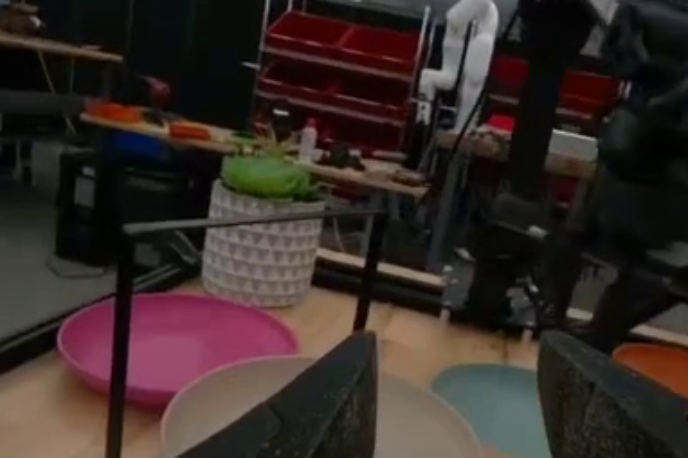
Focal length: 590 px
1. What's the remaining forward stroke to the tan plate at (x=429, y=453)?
about 8.3 in
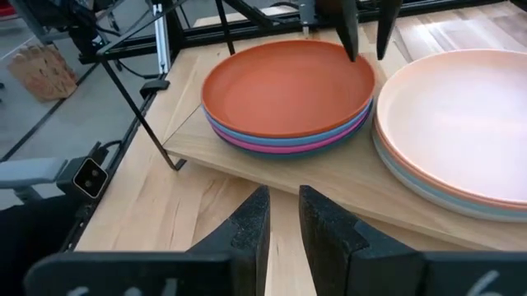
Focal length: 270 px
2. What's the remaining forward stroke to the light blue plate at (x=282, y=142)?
about 5.6 in
